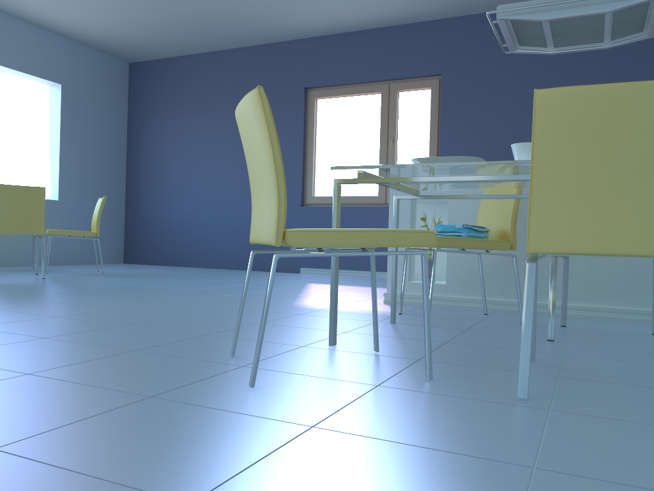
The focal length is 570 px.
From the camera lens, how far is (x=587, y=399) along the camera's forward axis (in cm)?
130

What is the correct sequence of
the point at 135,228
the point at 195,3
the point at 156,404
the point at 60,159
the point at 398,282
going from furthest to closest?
1. the point at 135,228
2. the point at 60,159
3. the point at 195,3
4. the point at 398,282
5. the point at 156,404

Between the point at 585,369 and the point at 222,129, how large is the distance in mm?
5470

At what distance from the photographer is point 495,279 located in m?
3.03

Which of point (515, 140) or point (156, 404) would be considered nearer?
point (156, 404)

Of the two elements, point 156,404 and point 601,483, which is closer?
point 601,483

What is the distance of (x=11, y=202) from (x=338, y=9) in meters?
3.24

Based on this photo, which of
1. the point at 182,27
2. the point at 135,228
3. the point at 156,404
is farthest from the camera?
the point at 135,228

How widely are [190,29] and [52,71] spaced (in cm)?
159

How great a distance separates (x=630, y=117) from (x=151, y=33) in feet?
19.0

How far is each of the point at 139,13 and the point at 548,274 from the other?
4.58m

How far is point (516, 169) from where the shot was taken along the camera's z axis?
66.6 inches

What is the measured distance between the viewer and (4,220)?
4181 mm

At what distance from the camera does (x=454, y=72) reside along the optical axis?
210 inches

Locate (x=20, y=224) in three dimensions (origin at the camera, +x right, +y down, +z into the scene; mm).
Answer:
(-2295, -155, 4236)

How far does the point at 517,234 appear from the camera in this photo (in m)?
2.98

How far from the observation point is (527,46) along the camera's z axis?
350 cm

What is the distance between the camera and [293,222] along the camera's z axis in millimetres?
6058

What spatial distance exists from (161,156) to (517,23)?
188 inches

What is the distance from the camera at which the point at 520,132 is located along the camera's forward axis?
5.08m

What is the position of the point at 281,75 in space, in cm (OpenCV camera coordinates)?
(-49, -184, 613)

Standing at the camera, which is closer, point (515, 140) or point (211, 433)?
point (211, 433)

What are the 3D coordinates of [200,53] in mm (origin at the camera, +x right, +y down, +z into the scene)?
(-1478, -2237, 6601)
